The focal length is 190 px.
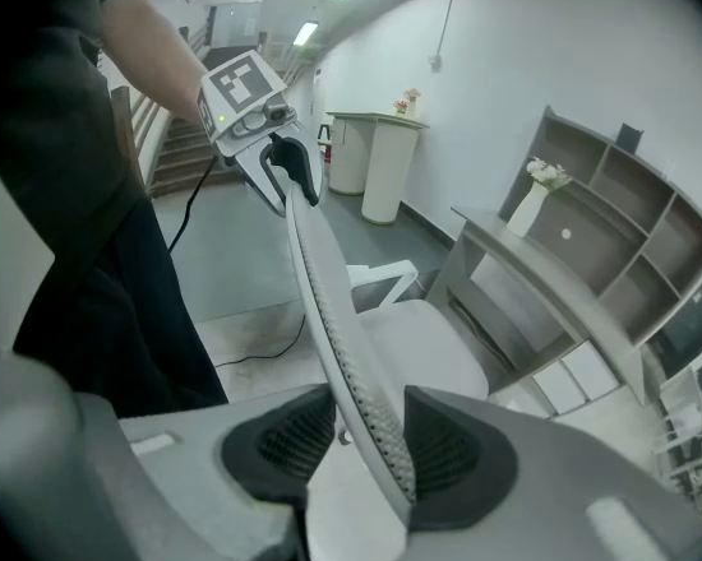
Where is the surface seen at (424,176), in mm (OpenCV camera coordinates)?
(502, -745, 1204)

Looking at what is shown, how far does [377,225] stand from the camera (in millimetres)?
1251

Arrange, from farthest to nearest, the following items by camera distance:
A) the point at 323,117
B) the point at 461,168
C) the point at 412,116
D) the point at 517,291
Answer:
the point at 323,117 > the point at 412,116 > the point at 461,168 > the point at 517,291

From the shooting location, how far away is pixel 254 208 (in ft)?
4.353

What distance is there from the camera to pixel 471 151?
2.780 feet

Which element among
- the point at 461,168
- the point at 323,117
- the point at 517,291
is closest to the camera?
the point at 517,291

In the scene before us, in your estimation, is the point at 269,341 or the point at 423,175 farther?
the point at 423,175

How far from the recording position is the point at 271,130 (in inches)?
7.81

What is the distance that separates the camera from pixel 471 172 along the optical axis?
88.5 centimetres

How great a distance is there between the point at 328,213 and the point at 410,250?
0.634 m

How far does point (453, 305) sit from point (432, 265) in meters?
0.337

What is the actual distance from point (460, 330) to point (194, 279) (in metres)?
1.436

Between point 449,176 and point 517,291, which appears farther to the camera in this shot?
point 449,176

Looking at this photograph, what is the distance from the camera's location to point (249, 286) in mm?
798

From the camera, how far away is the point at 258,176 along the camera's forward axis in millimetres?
200

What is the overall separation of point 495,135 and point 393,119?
21.48 inches

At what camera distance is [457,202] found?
3.324 feet

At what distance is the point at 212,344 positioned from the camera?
741 mm

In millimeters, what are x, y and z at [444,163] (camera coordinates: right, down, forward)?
(577, -756, 1031)

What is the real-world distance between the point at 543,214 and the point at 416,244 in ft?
2.305

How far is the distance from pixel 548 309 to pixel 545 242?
1.508 feet

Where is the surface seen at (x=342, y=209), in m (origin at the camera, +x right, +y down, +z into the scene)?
(-0.067, -0.526, 1.385)

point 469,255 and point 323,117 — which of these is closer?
point 469,255
